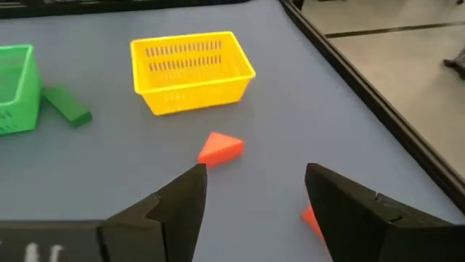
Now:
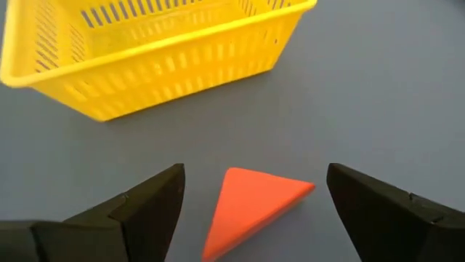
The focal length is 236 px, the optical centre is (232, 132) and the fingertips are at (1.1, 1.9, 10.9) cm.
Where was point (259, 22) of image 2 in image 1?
[228, 82]
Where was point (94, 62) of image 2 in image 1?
[161, 89]
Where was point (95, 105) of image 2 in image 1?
[157, 107]
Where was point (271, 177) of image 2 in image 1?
[227, 137]
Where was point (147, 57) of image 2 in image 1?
[180, 91]
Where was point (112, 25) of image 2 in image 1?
[159, 71]
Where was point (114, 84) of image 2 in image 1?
[165, 100]
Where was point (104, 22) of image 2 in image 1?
[156, 70]
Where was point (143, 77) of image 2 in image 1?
[176, 99]
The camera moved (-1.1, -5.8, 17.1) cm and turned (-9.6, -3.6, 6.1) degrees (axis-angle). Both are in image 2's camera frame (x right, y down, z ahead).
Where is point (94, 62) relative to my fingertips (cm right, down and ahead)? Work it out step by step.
Match in image 1: (161, 89)
Lens distortion: small
Without the rotation = (161, 89) rotated by (9.6, 3.6, -6.1) degrees = (168, 55)
Parallax in x = 168 - 94 = 74 px
Pixels from centre = 168 - 232 = -64 px
Depth = (focal length · move right - pixels from centre · move ahead) / parallax = (236 · (-1.1) - (-64) · 17.1) / 74 = (-259.6 - (-1094.4)) / 74 = 834.8 / 74 = 11.3 cm
Right of the camera = (x - centre x) · depth / focal length = (94 - 232) · 11.3 / 236 = -6.6 cm
Down from the camera = (y - centre y) · depth / focal length = (62 - 132) · 11.3 / 236 = -3.4 cm
Offset = (right, down, depth) - fingertips = (-6.6, -3.4, 11.3) - (1.1, 1.9, 10.9) = (-7.7, -5.3, 0.4) cm
Between the fingers? no
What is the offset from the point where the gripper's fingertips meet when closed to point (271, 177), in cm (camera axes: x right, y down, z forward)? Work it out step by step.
Match in image 1: (227, 137)
Lens distortion: small
Without the rotation = (227, 137) rotated by (9.6, 3.6, -6.1) degrees = (240, 97)
Parallax in y = 97 - 177 = -80 px
Pixels from centre = 97 - 132 = -35 px
Depth = (focal length · move down - pixels from centre · move ahead) / parallax = (236 · (-5.8) - (-35) · 17.1) / (-80) = (-1368.8 - (-598.5)) / (-80) = -770.3 / (-80) = 9.6 cm
Right of the camera = (x - centre x) · depth / focal length = (271 - 232) · 9.6 / 236 = 1.6 cm
Down from the camera = (y - centre y) · depth / focal length = (177 - 132) · 9.6 / 236 = 1.8 cm
Offset = (right, down, depth) - fingertips = (1.6, 1.8, 9.6) - (1.1, 1.9, 10.9) = (0.5, -0.1, -1.3) cm
Between the fingers? yes
